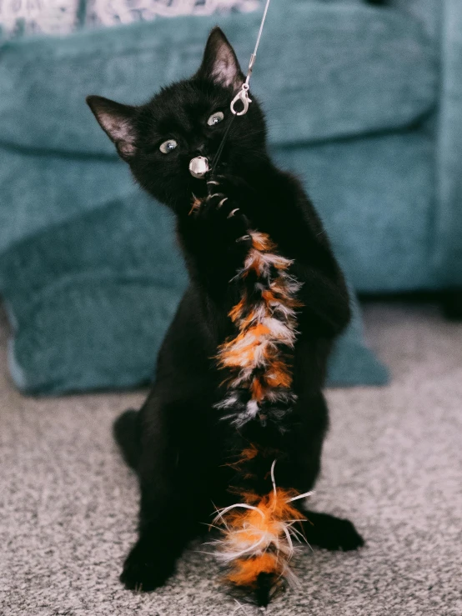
### What's the distance from my viewpoint to the fluffy feather boa toy at (261, 423)? Roughly is fine.
Approx. 566 mm.

### For this image, determine the depth of pixel (459, 475). Roughly is fine.
Approx. 709 mm.

### How far off is pixel (208, 378) from the fluffy feather boa toy at (261, 423)? Roughly is fine.
Approx. 73 mm.

### What's the depth of pixel (179, 155) in this frame? Roughly is fine.
Approx. 624 mm.

### which one closer to camera, pixel (208, 378) or pixel (338, 461)?
Pixel (208, 378).

### Measure how far pixel (338, 461) and pixel (459, 475) are from each other. Roughly is fine.
Approx. 90 mm.

